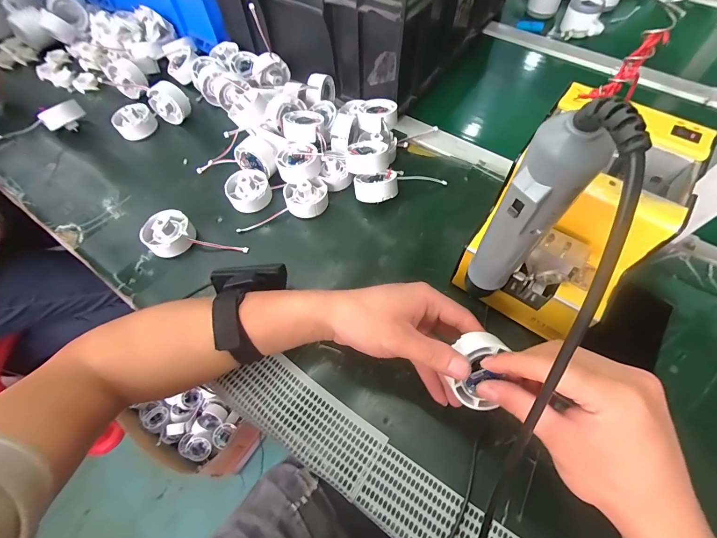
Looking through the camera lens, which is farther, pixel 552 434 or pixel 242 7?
pixel 242 7

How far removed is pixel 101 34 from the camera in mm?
599

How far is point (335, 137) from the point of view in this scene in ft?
1.521

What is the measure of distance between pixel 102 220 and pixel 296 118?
11.31 inches

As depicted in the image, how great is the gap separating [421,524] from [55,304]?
2.664 feet

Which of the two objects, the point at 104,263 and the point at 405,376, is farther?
the point at 104,263

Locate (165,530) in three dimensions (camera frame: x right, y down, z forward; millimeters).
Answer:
(-521, 706, 935)

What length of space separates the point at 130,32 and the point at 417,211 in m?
0.611

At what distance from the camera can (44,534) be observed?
35.07 inches

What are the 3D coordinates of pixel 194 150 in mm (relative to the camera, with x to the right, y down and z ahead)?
(-247, -179, 513)

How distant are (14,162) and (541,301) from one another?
30.90 inches

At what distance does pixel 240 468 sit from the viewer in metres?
0.890

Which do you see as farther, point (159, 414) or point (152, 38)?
point (159, 414)

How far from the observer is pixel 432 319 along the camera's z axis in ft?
0.934

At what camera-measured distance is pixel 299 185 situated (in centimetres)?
42.3

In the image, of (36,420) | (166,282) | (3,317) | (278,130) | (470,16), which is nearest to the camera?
(36,420)

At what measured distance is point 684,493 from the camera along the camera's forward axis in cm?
18.9

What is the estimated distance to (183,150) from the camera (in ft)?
1.667

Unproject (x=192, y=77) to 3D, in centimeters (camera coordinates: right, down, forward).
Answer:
(-26.6, -30.8, 54.4)

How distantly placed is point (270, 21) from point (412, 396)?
1.888 ft

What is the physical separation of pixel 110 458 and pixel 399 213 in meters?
1.133

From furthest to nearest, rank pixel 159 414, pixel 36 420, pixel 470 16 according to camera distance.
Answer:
pixel 159 414
pixel 470 16
pixel 36 420

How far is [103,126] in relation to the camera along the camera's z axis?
555 millimetres
